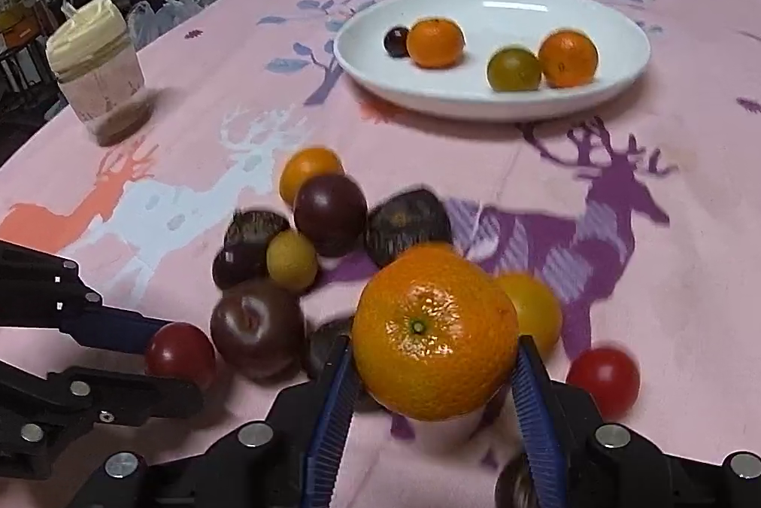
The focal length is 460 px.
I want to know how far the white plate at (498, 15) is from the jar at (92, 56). 14.7 in.
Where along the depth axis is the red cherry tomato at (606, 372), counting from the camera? 5.8 in.
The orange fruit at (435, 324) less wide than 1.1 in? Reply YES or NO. NO.
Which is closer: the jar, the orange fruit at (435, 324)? The orange fruit.
